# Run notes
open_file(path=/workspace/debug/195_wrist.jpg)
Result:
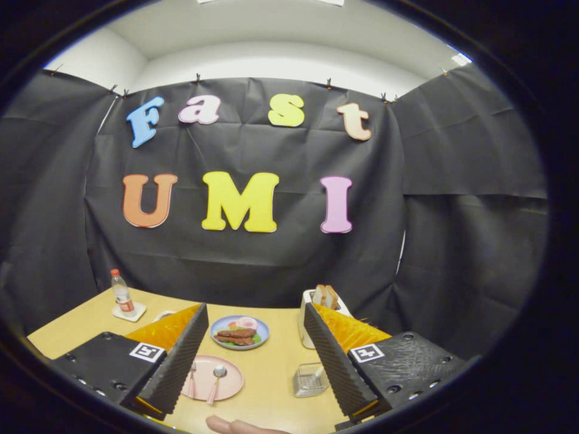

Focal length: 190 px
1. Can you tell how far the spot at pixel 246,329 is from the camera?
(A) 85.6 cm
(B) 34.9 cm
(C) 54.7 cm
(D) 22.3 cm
C
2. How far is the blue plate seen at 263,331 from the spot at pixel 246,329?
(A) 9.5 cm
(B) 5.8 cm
B
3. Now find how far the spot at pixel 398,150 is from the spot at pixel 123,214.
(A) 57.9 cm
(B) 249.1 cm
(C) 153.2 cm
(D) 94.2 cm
C
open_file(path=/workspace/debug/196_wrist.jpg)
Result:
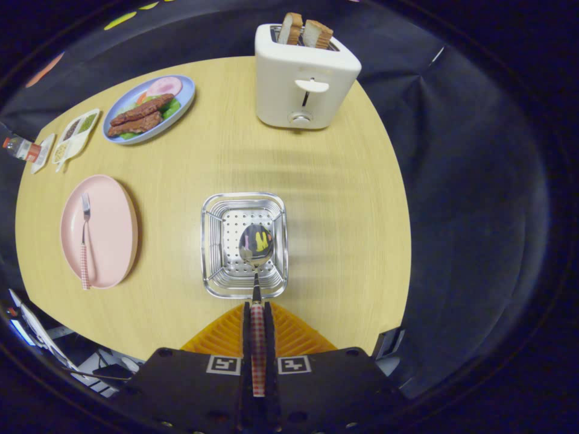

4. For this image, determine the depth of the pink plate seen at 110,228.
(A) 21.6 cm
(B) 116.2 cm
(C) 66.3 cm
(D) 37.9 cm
A
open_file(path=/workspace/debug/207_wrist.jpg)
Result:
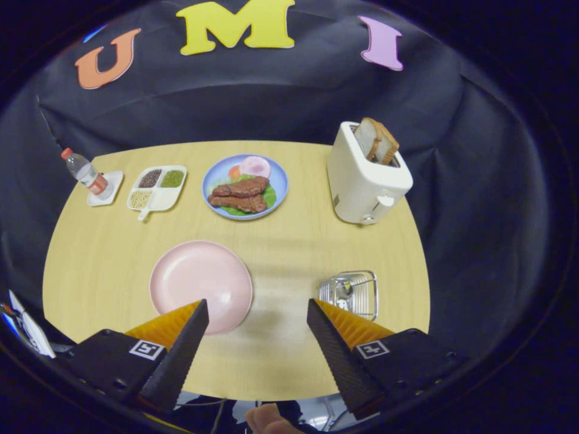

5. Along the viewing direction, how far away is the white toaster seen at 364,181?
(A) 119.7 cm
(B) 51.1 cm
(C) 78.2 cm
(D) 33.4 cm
D
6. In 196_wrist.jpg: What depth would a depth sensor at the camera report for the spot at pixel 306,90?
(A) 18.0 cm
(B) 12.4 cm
A
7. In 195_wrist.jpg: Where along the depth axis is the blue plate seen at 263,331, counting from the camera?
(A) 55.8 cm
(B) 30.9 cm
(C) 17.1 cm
A
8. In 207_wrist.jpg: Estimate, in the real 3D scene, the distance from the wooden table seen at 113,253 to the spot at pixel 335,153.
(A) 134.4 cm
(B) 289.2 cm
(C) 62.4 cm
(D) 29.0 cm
C
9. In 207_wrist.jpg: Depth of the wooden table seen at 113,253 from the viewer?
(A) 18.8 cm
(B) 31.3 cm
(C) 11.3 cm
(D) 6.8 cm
B
